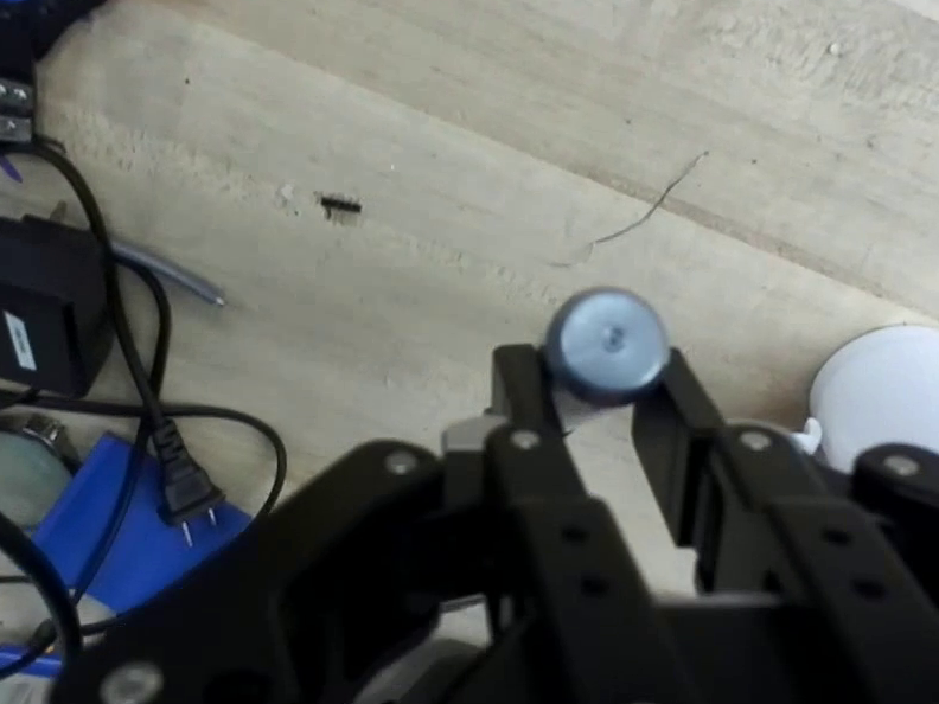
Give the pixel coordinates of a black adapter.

(x=42, y=301)

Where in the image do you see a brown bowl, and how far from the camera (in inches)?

I can't spot any brown bowl.

